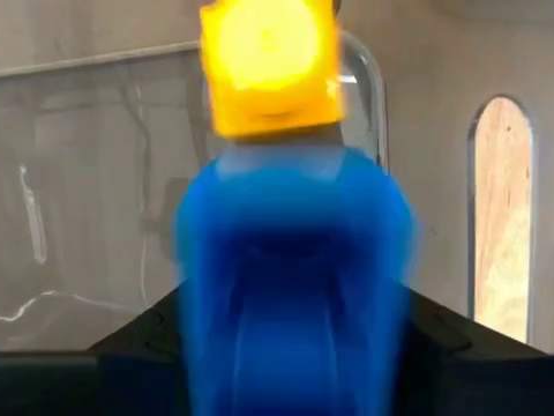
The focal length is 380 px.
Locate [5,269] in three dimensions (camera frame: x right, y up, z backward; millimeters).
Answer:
(-112, -25, -143)

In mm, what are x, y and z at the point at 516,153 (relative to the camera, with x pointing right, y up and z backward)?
(80, 18, -132)

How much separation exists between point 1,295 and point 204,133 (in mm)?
109

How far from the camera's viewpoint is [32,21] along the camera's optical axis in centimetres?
12.8

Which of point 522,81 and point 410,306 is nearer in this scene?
point 410,306

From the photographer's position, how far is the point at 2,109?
0.13 metres

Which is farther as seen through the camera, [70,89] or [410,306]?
[70,89]

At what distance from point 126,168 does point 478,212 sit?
0.418 feet

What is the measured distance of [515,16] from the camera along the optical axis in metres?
0.12

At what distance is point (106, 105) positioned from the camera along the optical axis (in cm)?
13.2

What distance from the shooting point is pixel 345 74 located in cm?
12.7

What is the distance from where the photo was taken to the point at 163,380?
5.1 centimetres

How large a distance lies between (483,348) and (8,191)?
16.1cm

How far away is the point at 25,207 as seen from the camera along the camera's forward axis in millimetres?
139

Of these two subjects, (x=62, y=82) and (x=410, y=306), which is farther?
(x=62, y=82)

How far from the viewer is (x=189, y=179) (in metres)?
0.14

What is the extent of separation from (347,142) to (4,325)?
15.8 cm

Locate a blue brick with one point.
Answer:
(292, 254)
